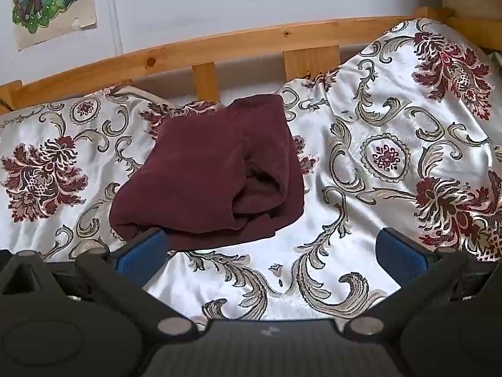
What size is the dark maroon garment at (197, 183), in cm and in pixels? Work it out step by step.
Real size: about 24.2 cm
Opposite edges: (111, 207), (297, 156)
Size in pixels = sqrt((297 - 111)^2 + (207 - 156)^2) = 193 px
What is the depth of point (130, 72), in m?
0.64
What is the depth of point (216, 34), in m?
0.64
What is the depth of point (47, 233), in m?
0.37
